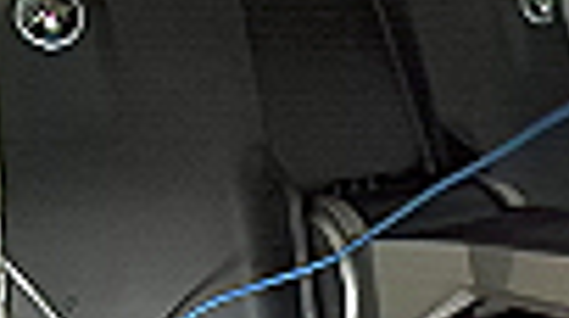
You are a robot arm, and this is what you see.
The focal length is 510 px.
[request] Who's closer to the camera, the point at x=443, y=281 or the point at x=186, y=198?
a) the point at x=443, y=281
b) the point at x=186, y=198
[reply] a
[request] How long would a straight line from the point at x=186, y=198 to the point at x=253, y=225 be?
a) 9.6 in
b) 4.8 in
c) 2.4 in
d) 19.4 in
[reply] c
[request] The point at x=253, y=225 is less than 7 in from camera, true?
a) Yes
b) No
[reply] b
[request] Which is further into the scene, the point at x=248, y=220 or the point at x=460, y=80?
a) the point at x=248, y=220
b) the point at x=460, y=80
[reply] b
[request] How far away does the point at x=510, y=64 sit from the point where this was shot?
a) 22.9 in
b) 34.3 in
c) 77.5 in
d) 51.6 in
[reply] a
